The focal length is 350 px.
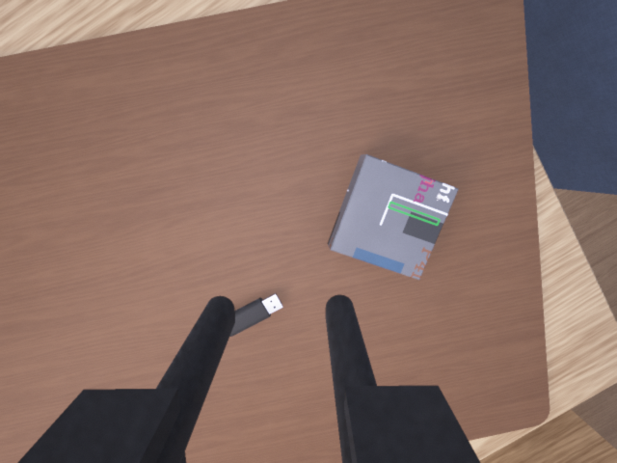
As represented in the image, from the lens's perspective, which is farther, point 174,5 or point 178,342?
point 178,342

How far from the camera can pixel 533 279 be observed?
0.28m

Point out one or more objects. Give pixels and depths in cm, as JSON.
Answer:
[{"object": "USB stick", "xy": [255, 313], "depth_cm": 26.8}, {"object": "box", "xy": [390, 216], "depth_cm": 24.6}]

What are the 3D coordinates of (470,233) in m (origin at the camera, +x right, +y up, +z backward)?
(0.128, -0.002, -0.274)

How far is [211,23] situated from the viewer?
235 millimetres

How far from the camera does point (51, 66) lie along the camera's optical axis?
0.23 m

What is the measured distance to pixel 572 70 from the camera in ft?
1.68

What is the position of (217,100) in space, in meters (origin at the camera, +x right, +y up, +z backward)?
(-0.064, 0.092, -0.245)

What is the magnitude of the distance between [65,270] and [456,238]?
0.30 meters

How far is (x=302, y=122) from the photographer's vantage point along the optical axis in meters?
0.25

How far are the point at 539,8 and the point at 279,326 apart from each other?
1.890 ft

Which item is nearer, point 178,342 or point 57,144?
point 57,144

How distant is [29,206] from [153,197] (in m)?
0.09

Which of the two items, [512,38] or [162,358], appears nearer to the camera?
[512,38]

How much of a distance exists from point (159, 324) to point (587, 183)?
713mm

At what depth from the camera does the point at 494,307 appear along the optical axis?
288mm

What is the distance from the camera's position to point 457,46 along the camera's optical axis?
0.25 meters

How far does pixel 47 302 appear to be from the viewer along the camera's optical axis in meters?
0.27
